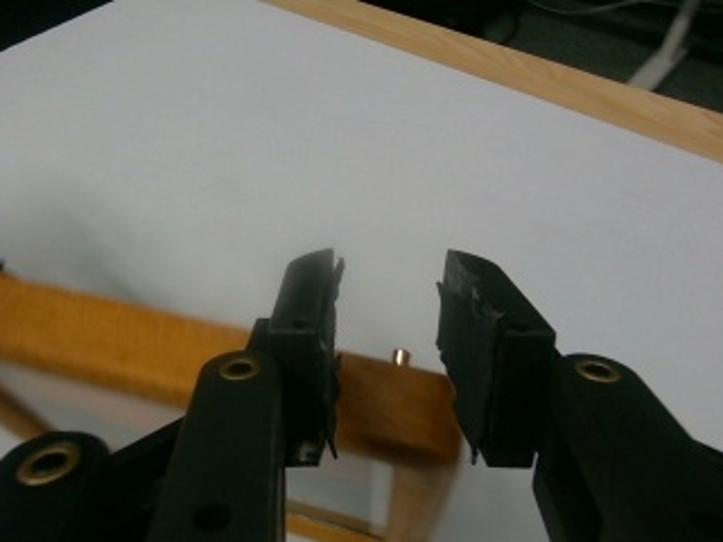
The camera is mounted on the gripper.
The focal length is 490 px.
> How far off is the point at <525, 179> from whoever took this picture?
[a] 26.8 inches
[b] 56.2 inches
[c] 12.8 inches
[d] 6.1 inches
c
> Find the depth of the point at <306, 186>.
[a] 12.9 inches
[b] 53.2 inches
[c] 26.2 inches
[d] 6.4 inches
a
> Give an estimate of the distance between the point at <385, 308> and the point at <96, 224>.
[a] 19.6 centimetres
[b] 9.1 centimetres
a
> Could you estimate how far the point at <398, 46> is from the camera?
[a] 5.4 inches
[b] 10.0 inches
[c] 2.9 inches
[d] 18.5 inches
d
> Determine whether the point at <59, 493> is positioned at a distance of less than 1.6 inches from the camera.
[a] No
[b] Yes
a
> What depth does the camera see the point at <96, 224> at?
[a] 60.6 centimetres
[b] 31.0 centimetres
b
